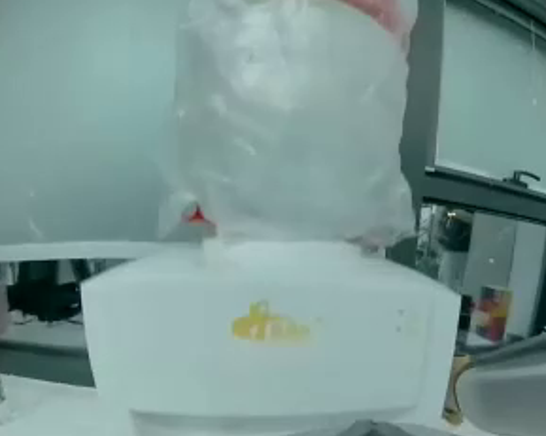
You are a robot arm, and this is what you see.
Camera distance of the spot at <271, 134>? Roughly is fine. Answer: The spot at <271, 134> sits about 236 mm away.
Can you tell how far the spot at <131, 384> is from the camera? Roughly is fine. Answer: Somewhere near 195 mm.
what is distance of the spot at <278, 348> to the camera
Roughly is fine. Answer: I'd estimate 187 mm.
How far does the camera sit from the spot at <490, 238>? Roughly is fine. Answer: 1119 mm, roughly.
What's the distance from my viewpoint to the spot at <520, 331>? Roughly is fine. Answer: Around 968 mm.
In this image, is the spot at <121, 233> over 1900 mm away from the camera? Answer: no
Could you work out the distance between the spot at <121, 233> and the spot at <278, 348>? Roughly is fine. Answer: That's roughly 788 mm.
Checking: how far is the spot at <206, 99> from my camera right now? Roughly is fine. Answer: The camera is 242 mm from the spot at <206, 99>.
